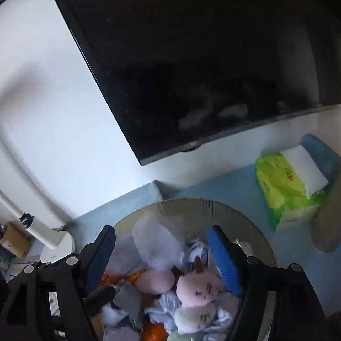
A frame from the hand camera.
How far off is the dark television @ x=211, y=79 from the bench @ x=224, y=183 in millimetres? Estimated: 233 millimeters.
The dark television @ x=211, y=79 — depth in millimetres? 145 millimeters.
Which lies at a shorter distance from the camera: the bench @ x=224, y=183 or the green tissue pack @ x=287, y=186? The green tissue pack is closest.
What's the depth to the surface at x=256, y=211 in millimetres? It's roughly 257 millimeters from the lens.
